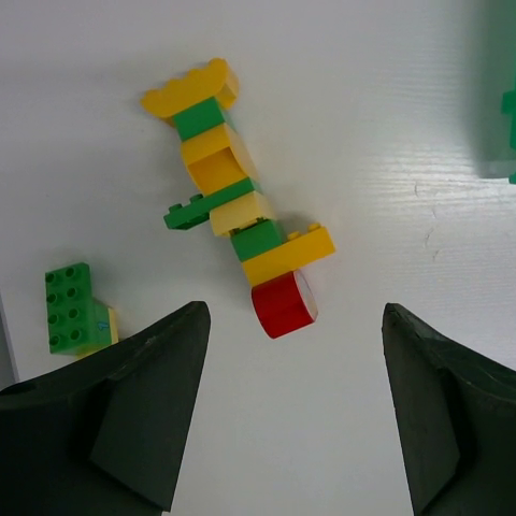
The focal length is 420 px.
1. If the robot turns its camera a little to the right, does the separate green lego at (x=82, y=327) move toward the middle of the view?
no
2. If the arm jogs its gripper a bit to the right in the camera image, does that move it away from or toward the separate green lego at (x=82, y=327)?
away from
